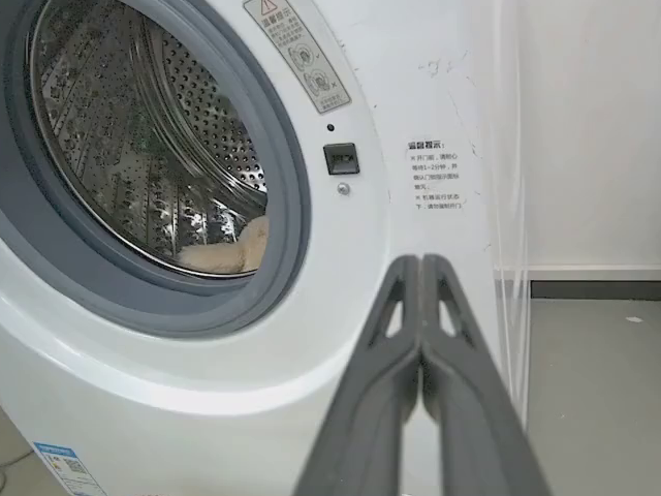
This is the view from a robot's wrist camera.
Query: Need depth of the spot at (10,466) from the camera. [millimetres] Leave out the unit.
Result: 899
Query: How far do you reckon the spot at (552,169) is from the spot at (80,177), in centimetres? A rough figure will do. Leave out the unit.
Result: 66
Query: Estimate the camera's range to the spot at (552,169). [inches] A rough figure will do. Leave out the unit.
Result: 31
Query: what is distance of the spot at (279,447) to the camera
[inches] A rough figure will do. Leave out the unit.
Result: 21
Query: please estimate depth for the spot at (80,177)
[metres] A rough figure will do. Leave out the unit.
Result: 0.60
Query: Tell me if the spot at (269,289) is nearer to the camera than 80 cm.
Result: Yes
